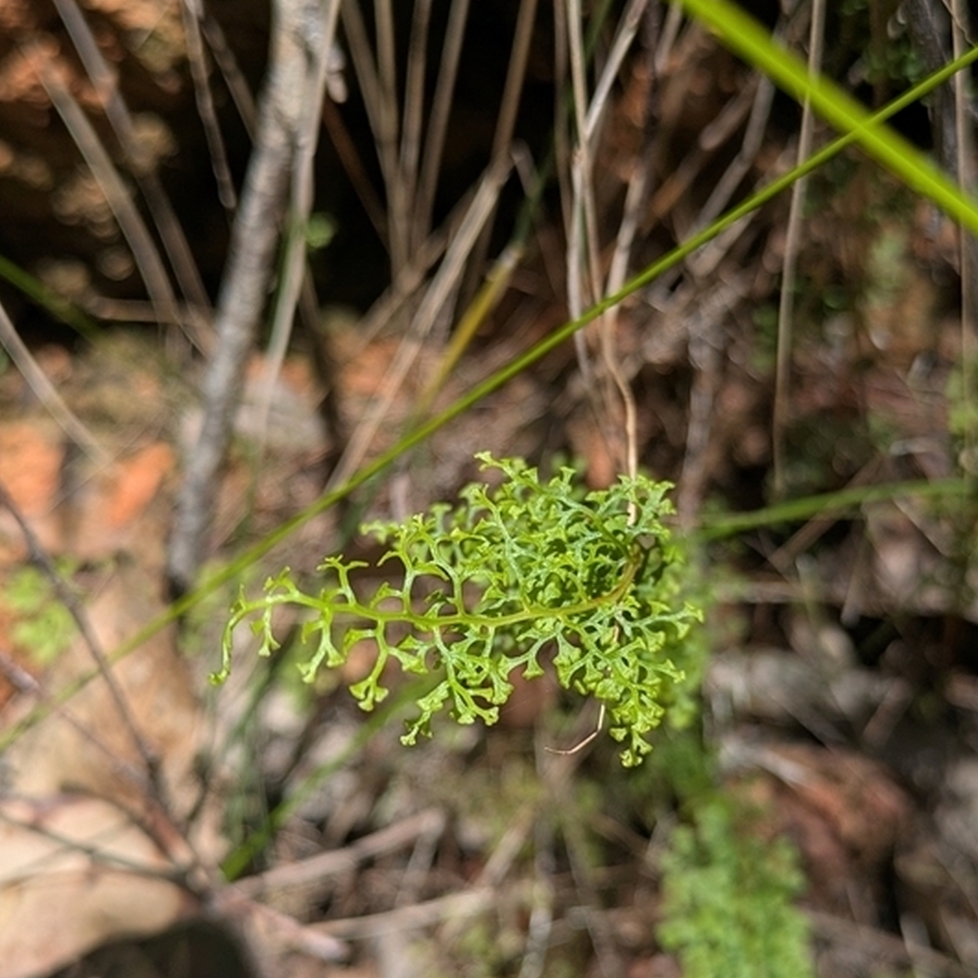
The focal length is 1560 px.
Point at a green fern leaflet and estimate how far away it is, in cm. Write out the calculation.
Location: (506, 602)
Edge pixels: (229, 620), (683, 591)
Size in the image = √((683 − 229)² + (620 − 591)²) = 455 px
Real size ≈ 6.4 cm
Depth = focal length × real size ÷ size in the image = 1560 × 6.4 ÷ 455 = 21.9 cm
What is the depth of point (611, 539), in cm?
22.6
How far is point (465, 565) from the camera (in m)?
0.216
